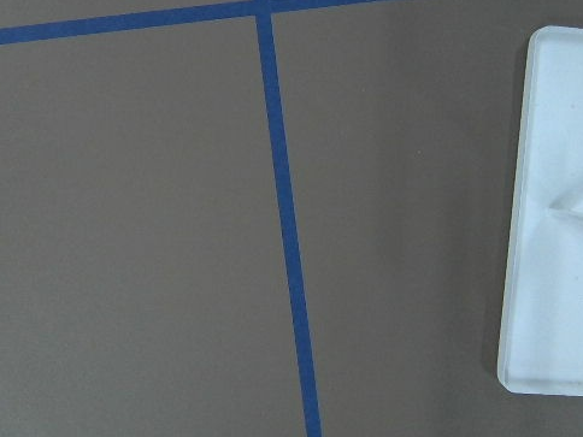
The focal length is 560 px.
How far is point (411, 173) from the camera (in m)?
0.37
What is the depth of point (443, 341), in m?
0.37
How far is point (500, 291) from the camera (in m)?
0.38
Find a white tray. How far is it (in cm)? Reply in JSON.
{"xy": [567, 336], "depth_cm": 37.5}
